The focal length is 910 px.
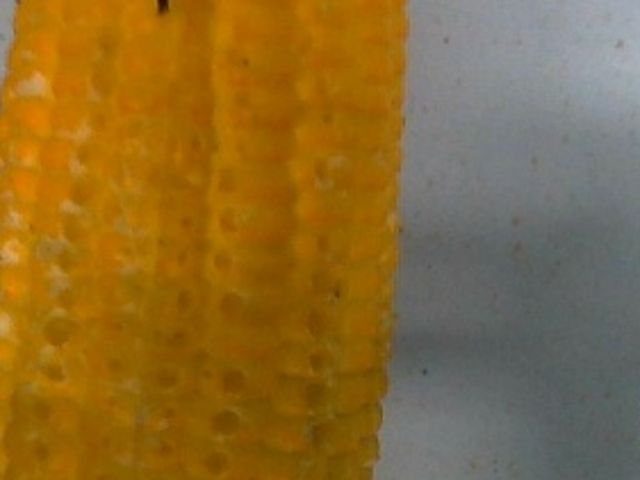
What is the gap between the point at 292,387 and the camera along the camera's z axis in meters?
0.088

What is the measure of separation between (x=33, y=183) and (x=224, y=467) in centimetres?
3.2

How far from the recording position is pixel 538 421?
140 millimetres

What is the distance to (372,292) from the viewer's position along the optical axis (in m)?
0.092

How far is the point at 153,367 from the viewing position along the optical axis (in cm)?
8.4

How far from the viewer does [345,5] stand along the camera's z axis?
0.285ft

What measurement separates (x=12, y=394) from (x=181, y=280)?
0.020m

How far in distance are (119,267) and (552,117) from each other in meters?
0.076

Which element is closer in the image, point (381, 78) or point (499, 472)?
point (381, 78)

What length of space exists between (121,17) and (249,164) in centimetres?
1.8

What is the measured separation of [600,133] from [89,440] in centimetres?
8.8

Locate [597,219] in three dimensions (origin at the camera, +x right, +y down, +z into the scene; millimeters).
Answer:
(39, -3, 138)

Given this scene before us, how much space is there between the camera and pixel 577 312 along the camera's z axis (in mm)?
139

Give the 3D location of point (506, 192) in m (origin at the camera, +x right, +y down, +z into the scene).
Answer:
(0.026, -0.007, 0.135)

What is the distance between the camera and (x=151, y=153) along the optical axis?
0.272 ft

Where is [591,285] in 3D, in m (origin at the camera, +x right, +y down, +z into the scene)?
(0.039, 0.006, 0.139)

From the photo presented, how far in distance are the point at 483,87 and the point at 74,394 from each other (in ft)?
0.250

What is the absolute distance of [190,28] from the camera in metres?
0.083

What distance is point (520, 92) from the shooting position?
0.438 feet
